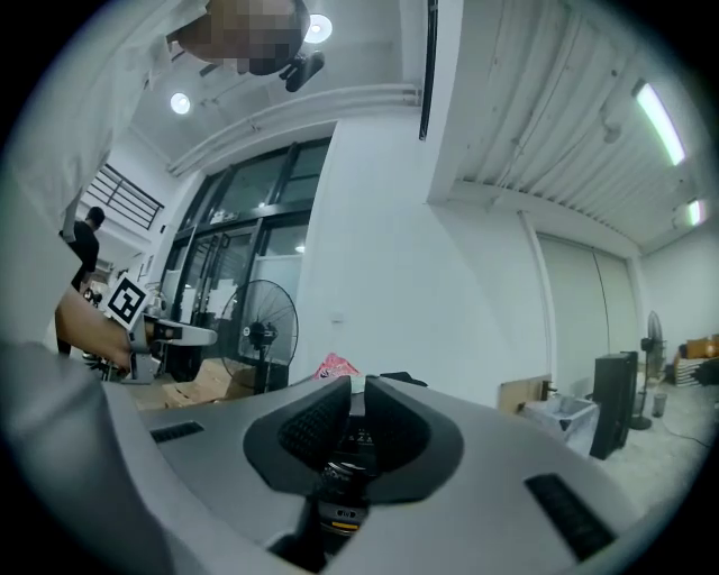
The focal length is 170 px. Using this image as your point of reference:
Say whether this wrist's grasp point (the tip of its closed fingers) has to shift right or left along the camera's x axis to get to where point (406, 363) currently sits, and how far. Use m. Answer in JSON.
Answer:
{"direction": "right", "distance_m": 0.350}

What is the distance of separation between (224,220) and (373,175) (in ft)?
8.280

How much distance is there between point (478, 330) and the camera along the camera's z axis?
124.4 cm

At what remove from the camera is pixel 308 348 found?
4.411ft

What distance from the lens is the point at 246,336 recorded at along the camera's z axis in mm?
1056

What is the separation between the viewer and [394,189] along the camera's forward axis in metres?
1.676

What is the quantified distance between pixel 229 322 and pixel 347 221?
189.1 centimetres

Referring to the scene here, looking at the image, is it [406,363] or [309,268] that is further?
[309,268]

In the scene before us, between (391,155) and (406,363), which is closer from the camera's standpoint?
(406,363)

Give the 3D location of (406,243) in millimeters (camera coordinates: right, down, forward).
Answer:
(403, -439, 1497)

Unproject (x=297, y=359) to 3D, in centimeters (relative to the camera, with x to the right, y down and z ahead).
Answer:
(-54.0, 57.4, 132.8)

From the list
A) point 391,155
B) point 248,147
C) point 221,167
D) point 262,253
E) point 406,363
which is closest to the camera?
point 406,363

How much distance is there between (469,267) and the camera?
4.537 feet

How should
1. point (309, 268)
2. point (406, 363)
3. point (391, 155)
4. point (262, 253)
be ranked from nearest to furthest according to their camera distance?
point (406, 363) → point (309, 268) → point (391, 155) → point (262, 253)

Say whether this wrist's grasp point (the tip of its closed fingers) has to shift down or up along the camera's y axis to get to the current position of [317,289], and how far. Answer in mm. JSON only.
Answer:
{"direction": "up", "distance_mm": 72}

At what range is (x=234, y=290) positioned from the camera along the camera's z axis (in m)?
2.010

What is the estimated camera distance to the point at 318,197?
1.753 metres

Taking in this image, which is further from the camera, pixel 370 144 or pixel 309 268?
pixel 370 144

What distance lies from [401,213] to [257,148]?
12.515 feet

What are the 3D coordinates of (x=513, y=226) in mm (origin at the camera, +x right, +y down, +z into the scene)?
(1673, -717, 1447)

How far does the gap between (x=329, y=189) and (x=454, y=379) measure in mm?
2240

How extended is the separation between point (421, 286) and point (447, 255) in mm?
399

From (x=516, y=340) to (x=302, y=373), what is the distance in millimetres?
1869

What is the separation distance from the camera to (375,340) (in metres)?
1.313

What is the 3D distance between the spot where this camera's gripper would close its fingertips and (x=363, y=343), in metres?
1.262

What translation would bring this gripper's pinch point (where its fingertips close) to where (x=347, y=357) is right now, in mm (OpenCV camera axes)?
(-104, 472, 1194)

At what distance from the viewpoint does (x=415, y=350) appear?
126.2 centimetres
